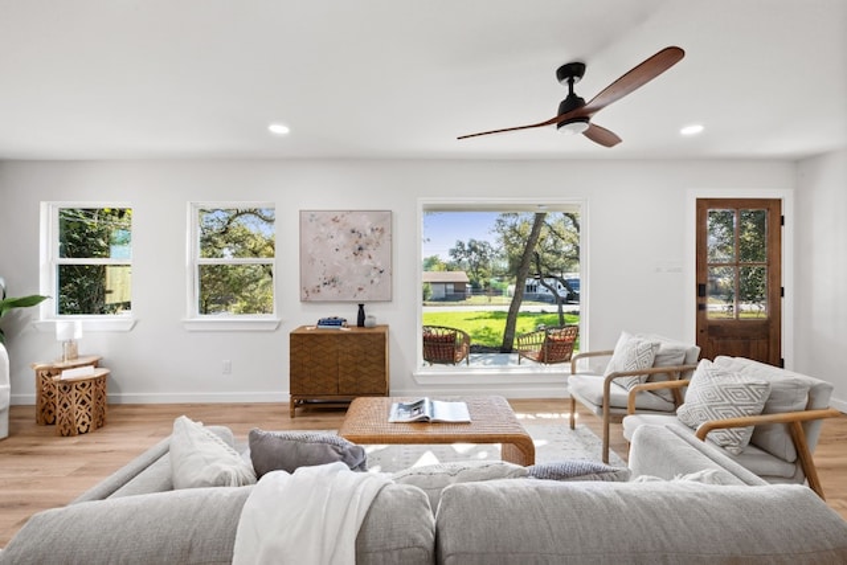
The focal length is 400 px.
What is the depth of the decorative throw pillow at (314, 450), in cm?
116.3
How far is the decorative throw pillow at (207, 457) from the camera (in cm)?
113.0
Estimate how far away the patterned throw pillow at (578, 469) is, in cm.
106.4
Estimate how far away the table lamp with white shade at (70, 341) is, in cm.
358.6
